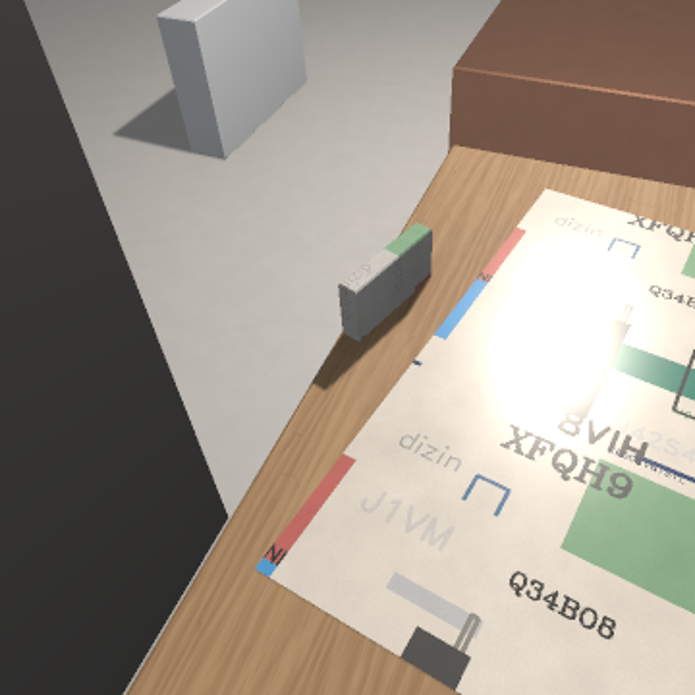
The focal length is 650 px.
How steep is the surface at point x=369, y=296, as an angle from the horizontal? 89°
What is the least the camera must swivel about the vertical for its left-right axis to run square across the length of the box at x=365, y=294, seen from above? 44°
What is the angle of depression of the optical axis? 46°
